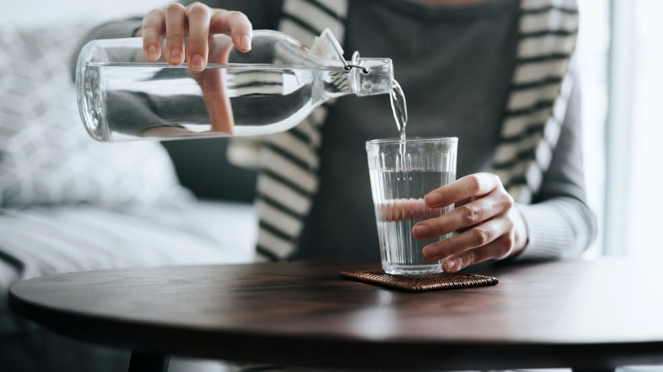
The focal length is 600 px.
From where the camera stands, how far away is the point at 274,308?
1.60 feet

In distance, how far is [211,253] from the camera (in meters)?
1.56

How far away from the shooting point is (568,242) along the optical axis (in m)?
0.95

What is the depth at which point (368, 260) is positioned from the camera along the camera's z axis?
2.93ft

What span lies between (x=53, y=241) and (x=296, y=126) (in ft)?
1.87

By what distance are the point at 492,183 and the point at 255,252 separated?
63 centimetres

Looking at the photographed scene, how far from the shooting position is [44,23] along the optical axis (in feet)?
6.60

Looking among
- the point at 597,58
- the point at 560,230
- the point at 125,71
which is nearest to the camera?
the point at 125,71

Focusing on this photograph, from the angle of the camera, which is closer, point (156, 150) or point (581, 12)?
point (156, 150)

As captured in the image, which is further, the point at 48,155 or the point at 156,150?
the point at 156,150

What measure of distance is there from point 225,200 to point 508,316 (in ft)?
6.61

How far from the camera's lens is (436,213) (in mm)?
632

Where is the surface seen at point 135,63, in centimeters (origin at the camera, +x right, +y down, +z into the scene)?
(-23, -15, 72)

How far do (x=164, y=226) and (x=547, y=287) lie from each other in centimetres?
124

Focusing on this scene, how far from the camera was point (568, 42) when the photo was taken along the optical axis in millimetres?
1221

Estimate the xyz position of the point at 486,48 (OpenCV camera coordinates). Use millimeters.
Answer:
(331, -294, 1280)

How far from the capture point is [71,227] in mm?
1416

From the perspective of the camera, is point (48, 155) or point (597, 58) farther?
point (597, 58)

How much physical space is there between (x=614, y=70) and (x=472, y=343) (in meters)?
2.14

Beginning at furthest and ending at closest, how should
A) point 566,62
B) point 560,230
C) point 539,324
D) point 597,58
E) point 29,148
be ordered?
point 597,58
point 29,148
point 566,62
point 560,230
point 539,324

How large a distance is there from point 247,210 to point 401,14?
1.07 meters

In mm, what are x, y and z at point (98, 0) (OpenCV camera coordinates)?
(-924, -738, 2379)

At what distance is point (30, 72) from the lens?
1.67m
